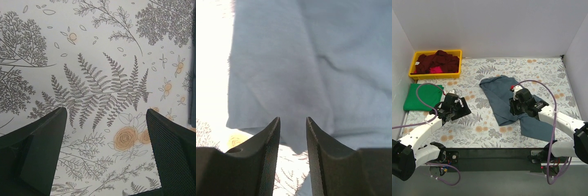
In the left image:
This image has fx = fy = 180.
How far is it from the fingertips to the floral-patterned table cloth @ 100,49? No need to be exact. It measures 0.08 meters.
